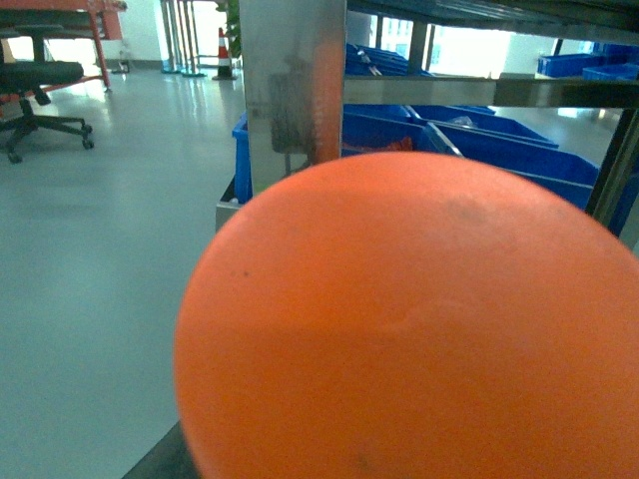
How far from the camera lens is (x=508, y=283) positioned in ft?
0.210

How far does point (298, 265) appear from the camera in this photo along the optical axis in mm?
67

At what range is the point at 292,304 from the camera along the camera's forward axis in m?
0.064

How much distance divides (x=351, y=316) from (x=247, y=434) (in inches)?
0.89

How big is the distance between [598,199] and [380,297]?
971mm

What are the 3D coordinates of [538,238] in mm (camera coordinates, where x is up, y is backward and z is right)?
(2, -69, 37)

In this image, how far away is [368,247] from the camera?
0.221 feet

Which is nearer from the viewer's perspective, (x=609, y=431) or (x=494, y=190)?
(x=609, y=431)

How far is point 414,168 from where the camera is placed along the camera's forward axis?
8.0 cm

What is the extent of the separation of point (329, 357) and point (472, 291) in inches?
0.97

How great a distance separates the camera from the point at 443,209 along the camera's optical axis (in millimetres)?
72

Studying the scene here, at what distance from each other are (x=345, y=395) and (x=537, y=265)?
1.48 inches

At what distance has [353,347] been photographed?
2.38 inches

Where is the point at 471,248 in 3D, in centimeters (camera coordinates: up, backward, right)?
(0.0, -6.7, 2.4)

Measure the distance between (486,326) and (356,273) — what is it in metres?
0.021

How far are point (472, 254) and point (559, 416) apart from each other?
0.026 m

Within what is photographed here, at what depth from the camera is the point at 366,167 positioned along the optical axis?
0.080m

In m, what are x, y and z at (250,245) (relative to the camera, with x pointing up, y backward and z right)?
(0.000, -0.070, -0.013)

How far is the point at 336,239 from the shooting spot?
0.069 metres
